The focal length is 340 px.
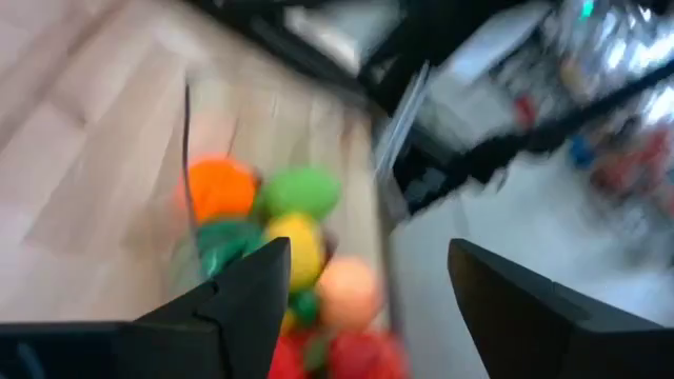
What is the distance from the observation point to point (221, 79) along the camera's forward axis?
1.130ft

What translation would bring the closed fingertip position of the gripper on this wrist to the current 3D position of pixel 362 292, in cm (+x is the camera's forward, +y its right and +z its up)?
(12.6, 0.6, -5.0)

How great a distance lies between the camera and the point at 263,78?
38.8cm

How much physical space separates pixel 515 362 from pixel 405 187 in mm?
554

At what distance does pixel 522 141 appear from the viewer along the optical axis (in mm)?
553

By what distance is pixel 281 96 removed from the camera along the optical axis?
1.291ft

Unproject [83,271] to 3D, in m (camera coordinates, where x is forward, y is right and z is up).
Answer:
(0.192, -0.146, -0.044)

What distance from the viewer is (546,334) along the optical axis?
0.063 metres

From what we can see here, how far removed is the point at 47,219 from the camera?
0.635 feet

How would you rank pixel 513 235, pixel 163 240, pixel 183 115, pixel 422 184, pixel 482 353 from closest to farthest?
pixel 482 353, pixel 163 240, pixel 183 115, pixel 422 184, pixel 513 235

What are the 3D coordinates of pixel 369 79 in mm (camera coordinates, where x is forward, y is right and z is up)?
(482, 41, 161)

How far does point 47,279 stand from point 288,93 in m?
0.293

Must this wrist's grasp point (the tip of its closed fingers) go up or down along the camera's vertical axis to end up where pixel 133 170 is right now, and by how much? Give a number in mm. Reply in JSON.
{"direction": "up", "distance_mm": 35}

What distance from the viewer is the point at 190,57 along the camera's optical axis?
33.2 centimetres

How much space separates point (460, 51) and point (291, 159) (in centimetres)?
24.2

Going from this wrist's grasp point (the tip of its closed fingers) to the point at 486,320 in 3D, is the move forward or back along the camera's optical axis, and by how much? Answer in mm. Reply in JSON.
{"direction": "back", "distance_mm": 26}

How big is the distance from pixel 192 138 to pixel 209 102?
5.1 centimetres

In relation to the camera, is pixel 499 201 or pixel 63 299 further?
pixel 499 201

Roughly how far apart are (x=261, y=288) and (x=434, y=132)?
1.716ft

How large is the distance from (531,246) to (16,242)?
314.6 cm

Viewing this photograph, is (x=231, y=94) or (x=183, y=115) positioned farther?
(x=231, y=94)

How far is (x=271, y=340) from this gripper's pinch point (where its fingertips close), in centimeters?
4.1

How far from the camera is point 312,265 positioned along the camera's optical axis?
0.777ft

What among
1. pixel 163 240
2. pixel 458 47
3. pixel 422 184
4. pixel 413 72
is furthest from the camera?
pixel 422 184

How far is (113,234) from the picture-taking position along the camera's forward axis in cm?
21.1

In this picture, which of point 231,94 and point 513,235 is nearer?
point 231,94

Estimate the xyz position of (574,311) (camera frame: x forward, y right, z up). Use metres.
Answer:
(0.062, 0.043, -0.022)
